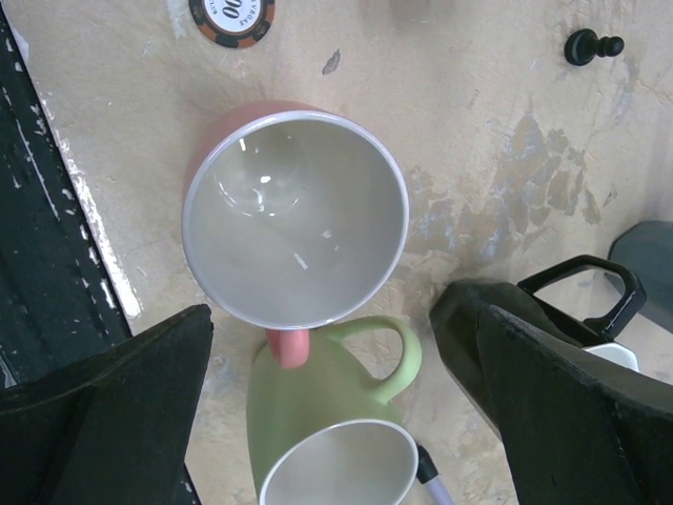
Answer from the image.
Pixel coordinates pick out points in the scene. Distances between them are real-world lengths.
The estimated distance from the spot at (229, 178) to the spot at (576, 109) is 9.1 inches.
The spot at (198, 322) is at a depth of 5.2 inches.
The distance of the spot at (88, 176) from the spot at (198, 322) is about 5.5 inches.
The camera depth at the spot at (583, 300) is 14.7 inches.
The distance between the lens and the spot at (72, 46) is 8.1 inches.
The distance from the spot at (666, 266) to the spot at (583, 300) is 2.9 inches.
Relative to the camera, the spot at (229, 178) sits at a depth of 9.7 inches.
